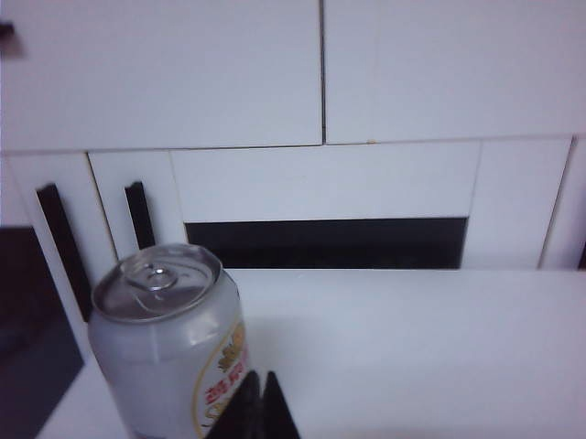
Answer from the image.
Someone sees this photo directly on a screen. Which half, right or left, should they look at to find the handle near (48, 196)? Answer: Left
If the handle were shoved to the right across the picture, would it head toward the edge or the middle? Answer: The middle
